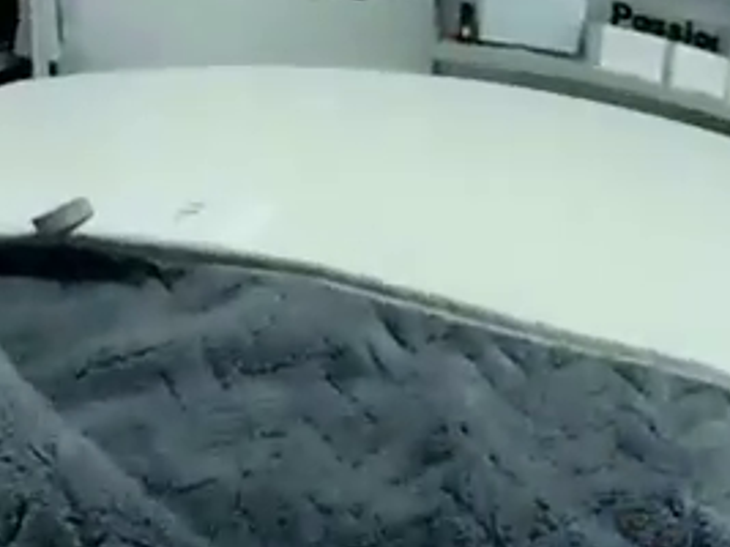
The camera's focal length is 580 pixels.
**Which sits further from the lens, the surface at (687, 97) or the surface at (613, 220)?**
surface at (687, 97)

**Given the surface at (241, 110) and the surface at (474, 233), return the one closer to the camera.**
surface at (474, 233)

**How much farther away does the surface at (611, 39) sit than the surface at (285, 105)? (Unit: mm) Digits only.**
1130

